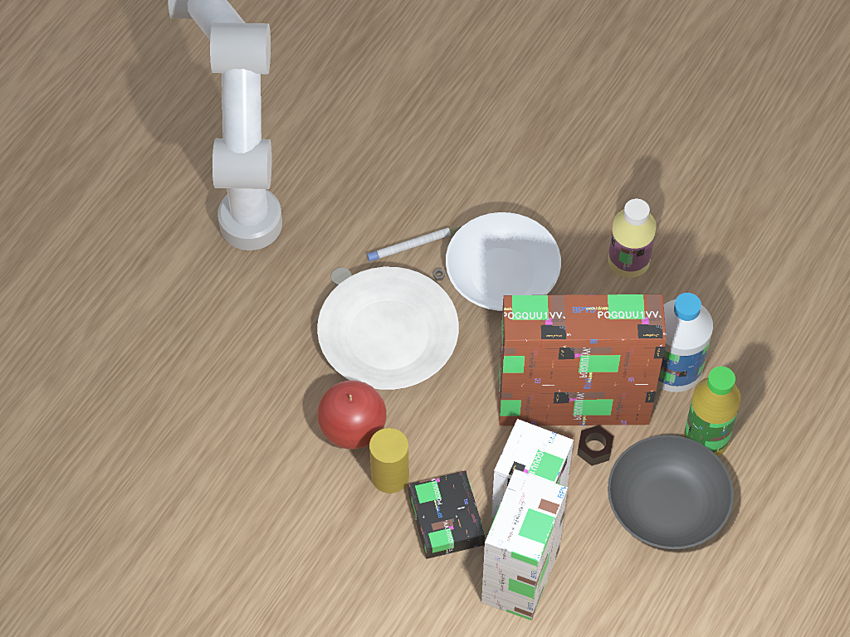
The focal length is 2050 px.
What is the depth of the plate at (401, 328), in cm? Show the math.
Real size ≈ 17.1 cm
Opposite edges: (317, 328), (458, 328)
Apparent size = 458 − 317 = 141 px
Depth = focal length × real size / apparent size = 2050 × 17.1 / 141 = 248.6 cm
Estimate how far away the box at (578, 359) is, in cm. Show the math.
Real size ≈ 18.2 cm
Opposite edges: (499, 360), (661, 359)
Apparent size = √((661 − 499)² + (360 − 359)²) = 162 px
Depth = focal length × real size / apparent size = 2050 × 18.2 / 162 = 230.3 cm
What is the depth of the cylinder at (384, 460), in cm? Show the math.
Real size ≈ 4.4 cm
Opposite edges: (370, 461), (408, 459)
Apparent size = √((408 − 370)² + (461 − 459)²) = 38 px
Depth = focal length × real size / apparent size = 2050 × 4.4 / 38 = 237.4 cm
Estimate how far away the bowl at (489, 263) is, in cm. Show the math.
Real size ≈ 13.9 cm
Opposite edges: (450, 278), (555, 240)
Apparent size = √((555 − 450)² + (278 − 240)²) = 112 px
Depth = focal length × real size / apparent size = 2050 × 13.9 / 112 = 254.4 cm
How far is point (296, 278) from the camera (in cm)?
254.0
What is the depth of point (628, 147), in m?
2.636
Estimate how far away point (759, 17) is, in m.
2.741
